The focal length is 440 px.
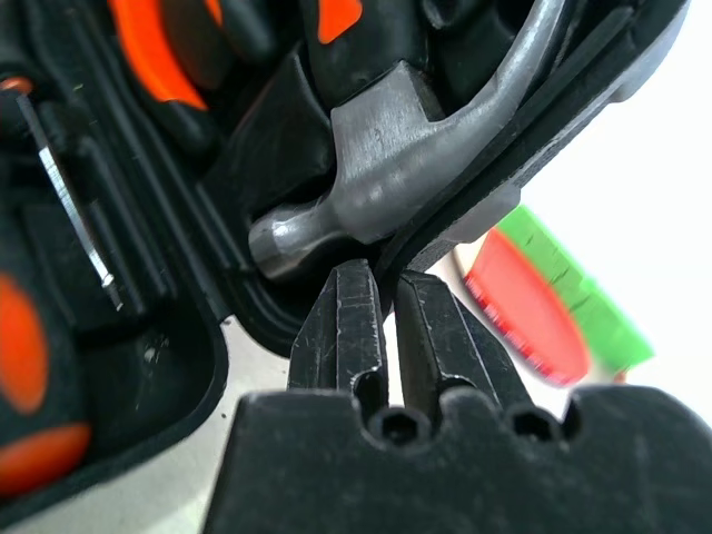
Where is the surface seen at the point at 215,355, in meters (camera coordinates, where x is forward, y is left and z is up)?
(0.138, 0.043, -0.028)

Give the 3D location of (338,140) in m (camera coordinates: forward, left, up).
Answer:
(0.120, 0.004, 0.034)

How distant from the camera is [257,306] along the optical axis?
148mm

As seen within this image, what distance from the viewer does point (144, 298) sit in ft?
0.466

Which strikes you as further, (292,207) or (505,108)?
(292,207)

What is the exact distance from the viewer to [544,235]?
51.8 cm

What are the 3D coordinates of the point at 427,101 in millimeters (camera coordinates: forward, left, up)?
(108, -19, 40)

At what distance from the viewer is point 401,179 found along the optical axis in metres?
0.107

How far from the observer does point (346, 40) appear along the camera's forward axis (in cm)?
11.6

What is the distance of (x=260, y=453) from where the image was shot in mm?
53

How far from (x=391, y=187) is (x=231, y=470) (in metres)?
0.075

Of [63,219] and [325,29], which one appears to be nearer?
[325,29]

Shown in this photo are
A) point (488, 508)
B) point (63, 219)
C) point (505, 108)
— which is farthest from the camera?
point (63, 219)

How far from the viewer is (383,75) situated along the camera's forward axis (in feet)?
0.368

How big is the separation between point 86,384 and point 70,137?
3.30 inches

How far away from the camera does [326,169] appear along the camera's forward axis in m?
0.125

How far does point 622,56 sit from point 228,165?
11.6 cm

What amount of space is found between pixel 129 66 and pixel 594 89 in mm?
149

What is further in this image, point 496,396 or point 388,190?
point 388,190

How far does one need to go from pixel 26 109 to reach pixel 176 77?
49 mm

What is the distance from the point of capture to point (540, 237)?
0.521 m

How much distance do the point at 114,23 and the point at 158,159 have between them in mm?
54

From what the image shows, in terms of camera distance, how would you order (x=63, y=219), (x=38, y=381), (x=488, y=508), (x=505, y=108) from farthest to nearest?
(x=63, y=219) > (x=38, y=381) > (x=505, y=108) > (x=488, y=508)
